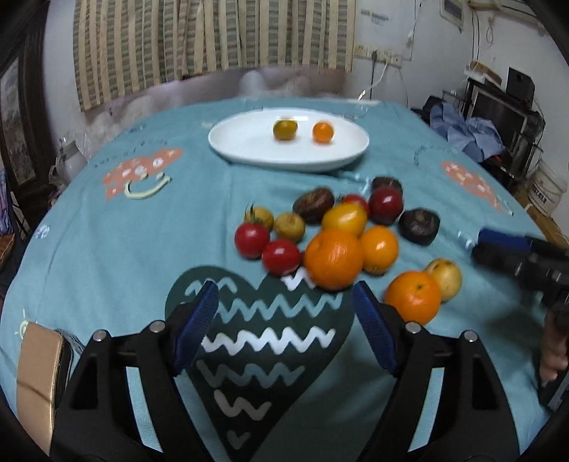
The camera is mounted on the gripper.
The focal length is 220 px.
nearer the camera? the teal cloth at <125, 249> or the greenish fruit at <285, 130>
(A) the teal cloth
(B) the greenish fruit
A

Tell me how wide the greenish fruit at <285, 130> is.
(A) 1.4 centimeters
(B) 2.4 centimeters
(C) 0.8 centimeters
(D) 4.1 centimeters
D

Report the depth value at the white oval plate at <245, 142>.
(A) 54.6 centimeters
(B) 34.6 centimeters
(C) 13.9 centimeters
(D) 22.0 centimeters
B

